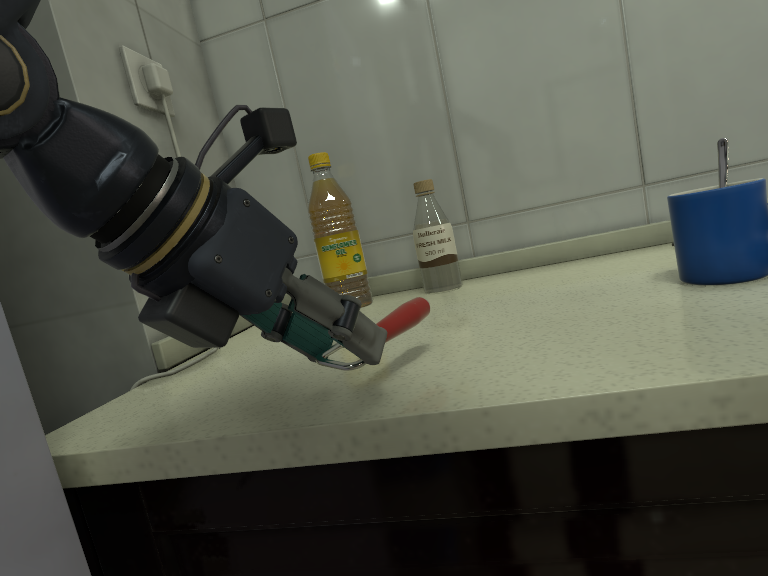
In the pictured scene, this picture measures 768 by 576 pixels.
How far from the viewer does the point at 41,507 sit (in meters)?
0.303

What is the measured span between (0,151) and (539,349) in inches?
13.78

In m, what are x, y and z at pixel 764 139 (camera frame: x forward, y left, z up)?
(0.692, -0.618, 0.241)

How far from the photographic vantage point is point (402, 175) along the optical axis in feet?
2.654

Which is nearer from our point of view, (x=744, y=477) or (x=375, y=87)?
(x=744, y=477)

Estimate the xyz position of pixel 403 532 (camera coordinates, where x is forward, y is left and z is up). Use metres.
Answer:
(0.352, -0.016, -0.202)

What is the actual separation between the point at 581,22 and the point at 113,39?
28.78 inches

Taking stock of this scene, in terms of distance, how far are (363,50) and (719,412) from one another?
0.776 metres

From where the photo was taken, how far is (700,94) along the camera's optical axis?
69.8 cm

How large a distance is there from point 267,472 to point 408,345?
0.180m

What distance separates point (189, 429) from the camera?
0.341 m

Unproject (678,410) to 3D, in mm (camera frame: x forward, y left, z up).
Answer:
(251, -173, -72)

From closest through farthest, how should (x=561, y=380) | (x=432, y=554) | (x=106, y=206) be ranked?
(x=106, y=206)
(x=561, y=380)
(x=432, y=554)

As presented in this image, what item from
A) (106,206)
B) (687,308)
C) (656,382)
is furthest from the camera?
(687,308)

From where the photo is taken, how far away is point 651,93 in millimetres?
711

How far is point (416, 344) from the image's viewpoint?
446 mm

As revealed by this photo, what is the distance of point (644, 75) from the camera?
0.708m

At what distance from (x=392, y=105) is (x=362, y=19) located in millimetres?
161

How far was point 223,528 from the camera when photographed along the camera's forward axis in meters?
0.378

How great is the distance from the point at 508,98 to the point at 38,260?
774 millimetres

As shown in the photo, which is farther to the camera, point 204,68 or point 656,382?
point 204,68

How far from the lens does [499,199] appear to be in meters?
0.783

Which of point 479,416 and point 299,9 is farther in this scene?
point 299,9
